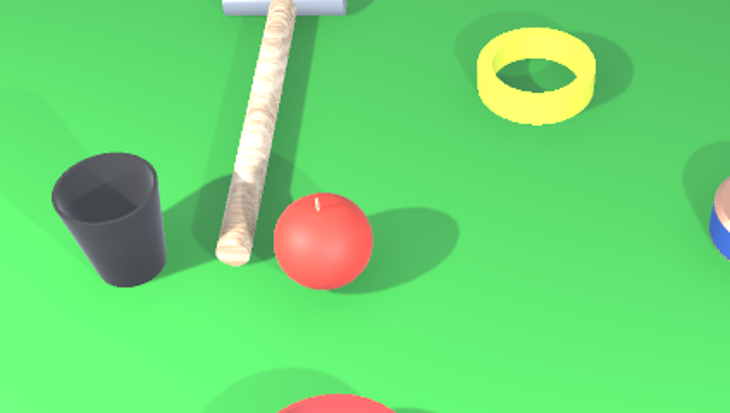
depth of the surface at 302,229:
75.8 cm
depth of the hammer @ 264,98:
91.4 cm
depth of the surface at 324,183:
87.5 cm
